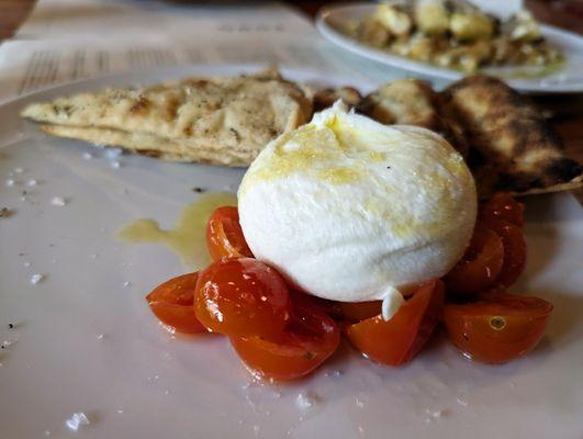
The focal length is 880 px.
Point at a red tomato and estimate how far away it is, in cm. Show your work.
Position in the image: (291, 346)
Edge pixels: (245, 364), (337, 327)
Apparent size = sqrt((337 - 245)^2 + (364 - 327)^2) = 99 px
Physical size ≈ 3.1 cm
Distance from the camera = focal length * physical size / apparent size = 880 * 3.1 / 99 = 27.6 cm
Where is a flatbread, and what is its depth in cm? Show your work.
Position in the image: (183, 116)
Edge pixels: (21, 114), (311, 112)
Apparent size = sqrt((311 - 21)^2 + (114 - 112)^2) = 290 px
Physical size ≈ 12.6 cm
Distance from the camera = focal length * physical size / apparent size = 880 * 12.6 / 290 = 38.2 cm
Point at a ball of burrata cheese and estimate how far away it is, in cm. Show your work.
Position in the image: (358, 207)
Edge pixels: (239, 203), (474, 210)
Apparent size = sqrt((474 - 239)^2 + (210 - 203)^2) = 235 px
Physical size ≈ 7.8 cm
Distance from the camera = focal length * physical size / apparent size = 880 * 7.8 / 235 = 29.2 cm
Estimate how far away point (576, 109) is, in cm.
49.5
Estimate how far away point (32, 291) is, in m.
0.304
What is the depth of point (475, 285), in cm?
31.0
